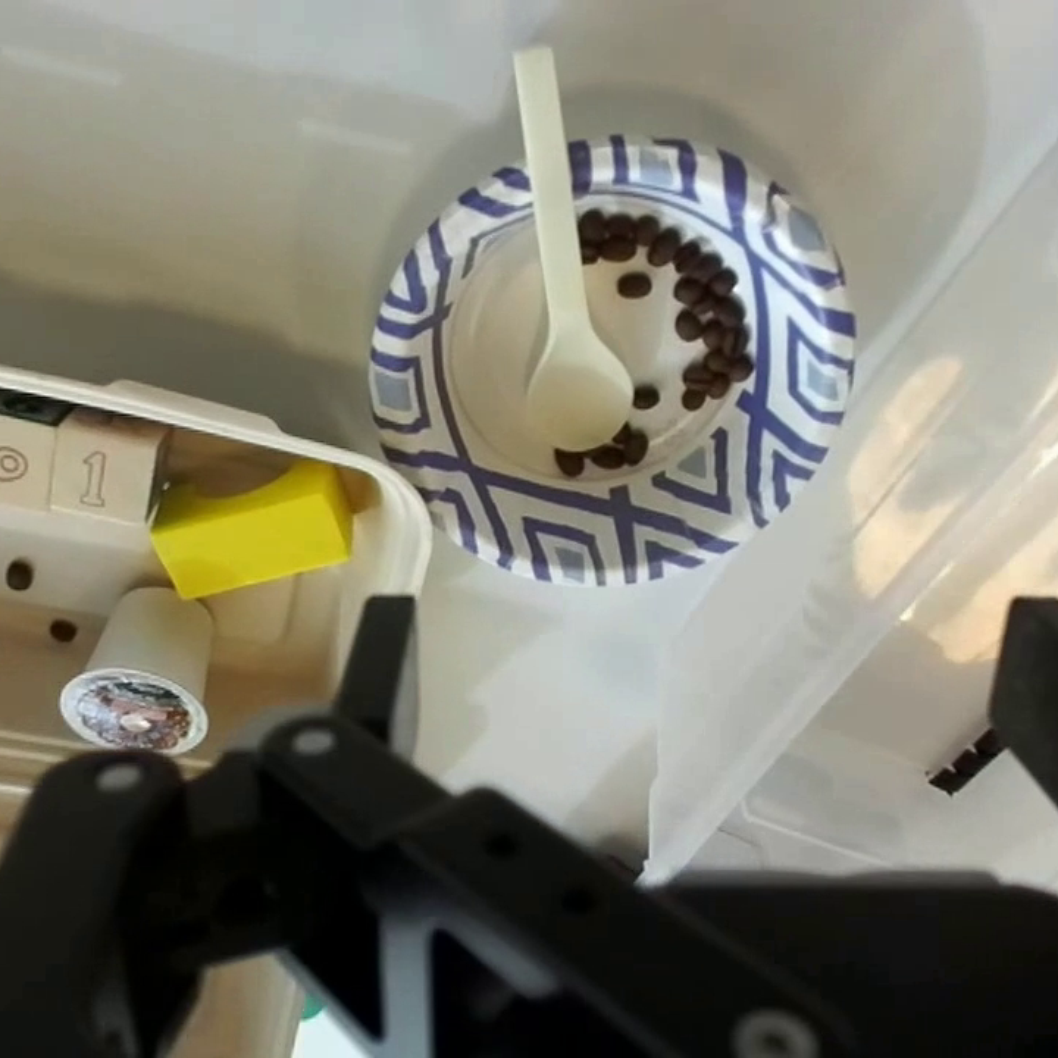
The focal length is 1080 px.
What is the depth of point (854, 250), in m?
0.348
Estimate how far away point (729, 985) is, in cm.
7.3
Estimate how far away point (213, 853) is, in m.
0.110
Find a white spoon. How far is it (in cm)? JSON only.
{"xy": [581, 387], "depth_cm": 36.1}
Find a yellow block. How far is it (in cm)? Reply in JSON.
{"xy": [234, 541], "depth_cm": 35.7}
